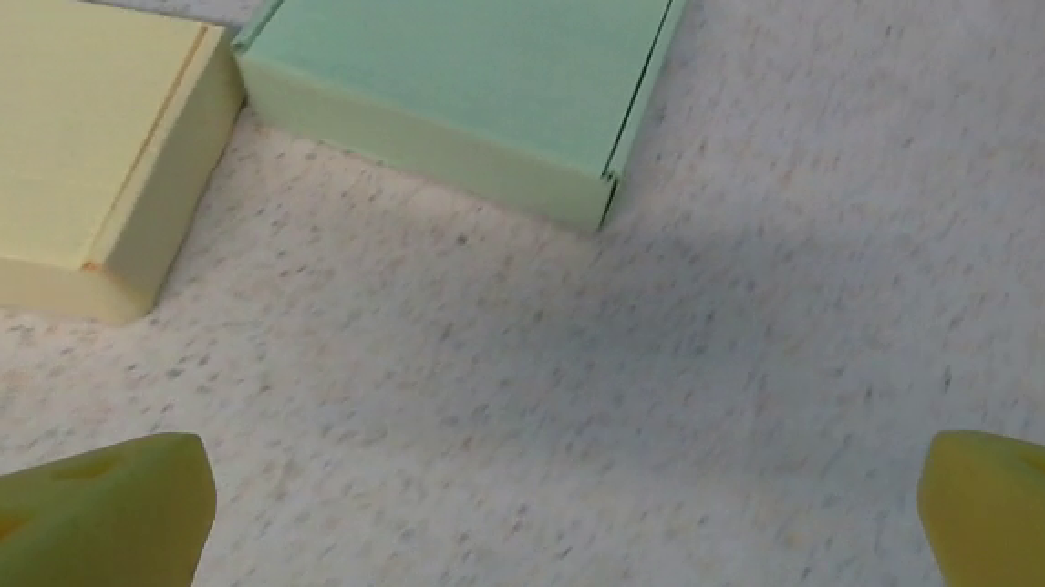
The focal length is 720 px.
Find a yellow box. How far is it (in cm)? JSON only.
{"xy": [73, 146], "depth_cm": 23.9}
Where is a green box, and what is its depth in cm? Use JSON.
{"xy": [460, 51], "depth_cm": 26.8}
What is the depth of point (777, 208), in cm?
29.5
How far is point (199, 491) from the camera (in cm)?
9.2
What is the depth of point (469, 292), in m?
0.268
